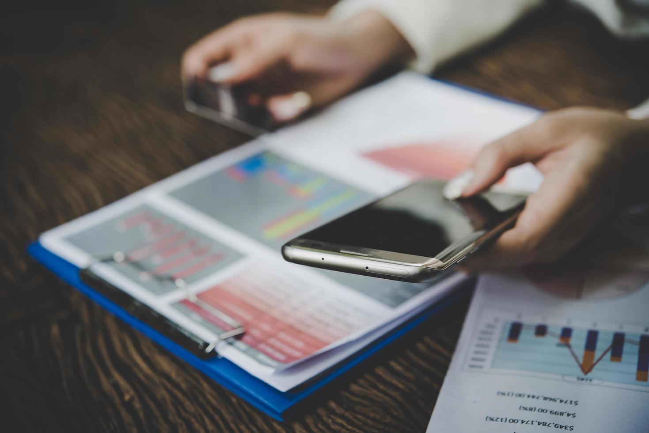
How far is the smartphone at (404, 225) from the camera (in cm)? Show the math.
Opposite edges: (282, 254), (526, 195)
Physical size across the line of sight ≈ 15.7 cm
Size in pixels = sqrt((526 - 282)^2 + (254 - 195)^2) = 251 px
Focal length ≈ 580 px
Depth = focal length * physical size / size in pixels = 580 * 15.7 / 251 = 36.3 cm
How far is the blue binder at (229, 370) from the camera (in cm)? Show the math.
Opposite edges: (27, 247), (458, 298)
Physical size across the line of sight ≈ 26.4 cm
Size in pixels = sqrt((458 - 27)^2 + (298 - 247)^2) = 434 px
Depth = focal length * physical size / size in pixels = 580 * 26.4 / 434 = 35.3 cm
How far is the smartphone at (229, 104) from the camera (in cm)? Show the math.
Opposite edges: (183, 89), (277, 126)
Physical size across the line of sight ≈ 11.2 cm
Size in pixels = sqrt((277 - 183)^2 + (126 - 89)^2) = 101 px
Depth = focal length * physical size / size in pixels = 580 * 11.2 / 101 = 64.3 cm
